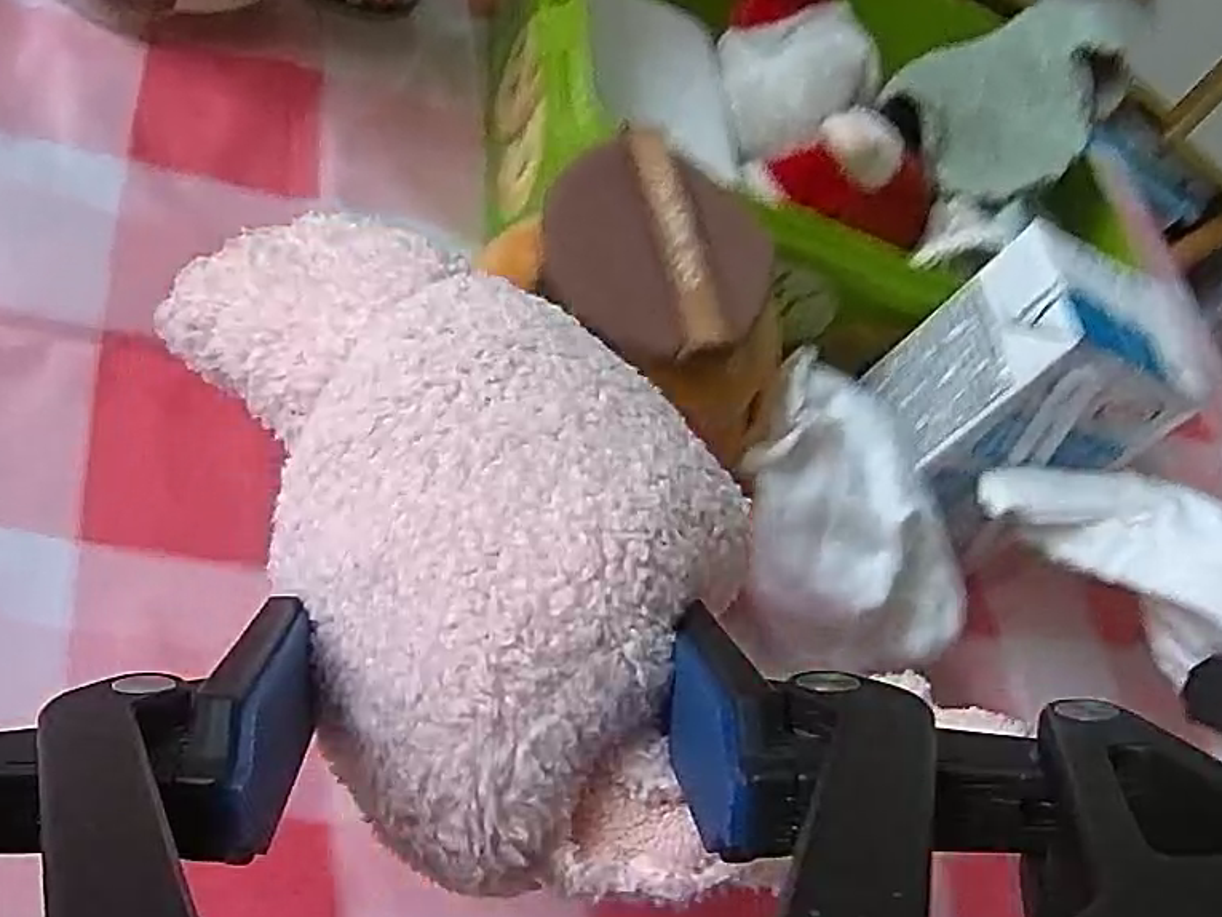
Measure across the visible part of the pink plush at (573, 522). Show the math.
Actual size ≈ 5.3 cm
Edge pixels: (314, 624), (717, 466)
Size in pixels = √((717 − 314)² + (624 − 466)²) = 433 px
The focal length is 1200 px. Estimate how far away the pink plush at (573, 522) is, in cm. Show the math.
Distance from the camera = focal length × actual size ÷ size in pixels = 1200 × 5.3 ÷ 433 = 14.7 cm
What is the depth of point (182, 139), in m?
0.314
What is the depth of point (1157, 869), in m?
0.065
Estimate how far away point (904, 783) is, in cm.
8.4
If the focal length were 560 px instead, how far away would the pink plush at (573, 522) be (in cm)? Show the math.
Distance from the camera = focal length × actual size ÷ size in pixels = 560 × 5.3 ÷ 433 = 6.9 cm
